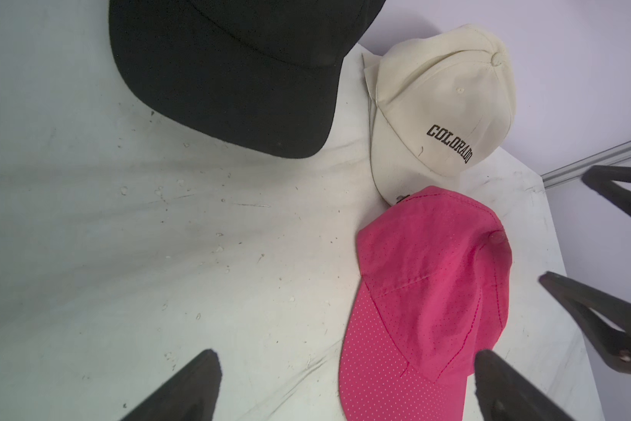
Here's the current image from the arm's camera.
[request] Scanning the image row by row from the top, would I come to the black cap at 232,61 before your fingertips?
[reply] Yep.
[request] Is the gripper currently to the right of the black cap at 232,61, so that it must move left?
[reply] yep
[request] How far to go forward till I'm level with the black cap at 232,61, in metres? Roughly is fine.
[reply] 0.17 m.
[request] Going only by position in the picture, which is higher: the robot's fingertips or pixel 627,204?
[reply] Pixel 627,204.
